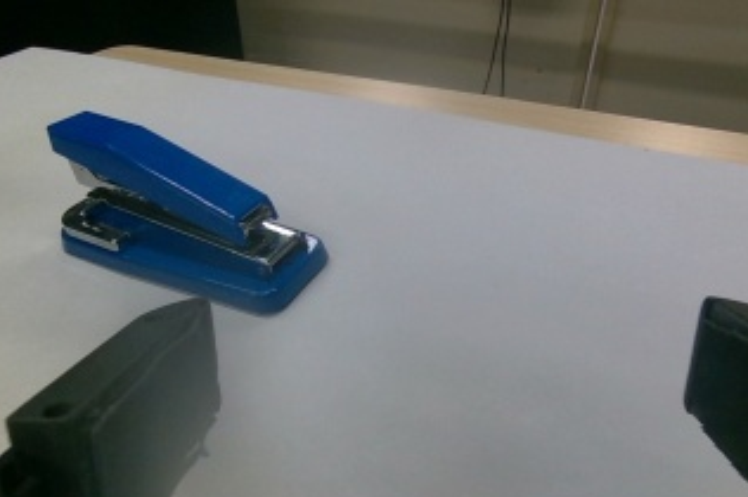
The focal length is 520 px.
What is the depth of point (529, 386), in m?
0.19
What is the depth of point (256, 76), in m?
0.50
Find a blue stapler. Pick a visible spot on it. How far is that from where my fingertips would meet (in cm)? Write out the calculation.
Where the fingertips would meet: at (444, 313), depth: about 11.2 cm
Blue stapler: at (173, 223), depth: about 23.2 cm
Ahead = object depth - fingertip depth = 23.2 - 11.2 = 12.0 cm
Right of the fingertips: about -11.3 cm
Down from the fingertips: about -3.3 cm
Total distance = sqrt(ahead^2 + right^2 + down^2) = sqrt(12.0^2 + (-11.3)^2 + (-3.3)^2) = 16.8 cm
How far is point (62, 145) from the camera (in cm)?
23.3
